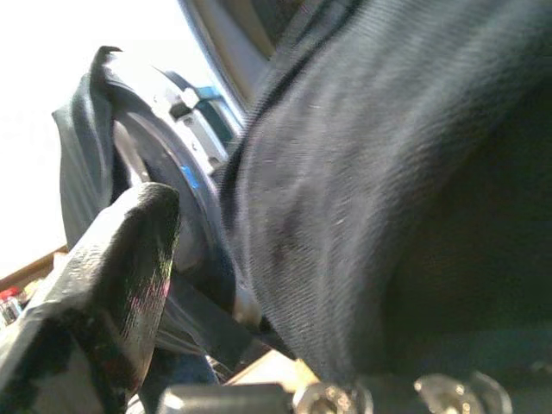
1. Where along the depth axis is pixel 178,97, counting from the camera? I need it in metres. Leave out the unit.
0.386
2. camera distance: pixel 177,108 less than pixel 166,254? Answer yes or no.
no
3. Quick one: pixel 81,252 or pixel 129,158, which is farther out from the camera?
pixel 129,158
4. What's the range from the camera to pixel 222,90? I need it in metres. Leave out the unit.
0.366
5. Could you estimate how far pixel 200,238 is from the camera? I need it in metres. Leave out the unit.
0.385
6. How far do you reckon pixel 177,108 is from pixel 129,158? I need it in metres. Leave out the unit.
0.084
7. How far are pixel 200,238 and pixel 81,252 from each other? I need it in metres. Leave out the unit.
0.325
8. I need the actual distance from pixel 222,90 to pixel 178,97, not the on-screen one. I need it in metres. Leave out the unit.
0.055
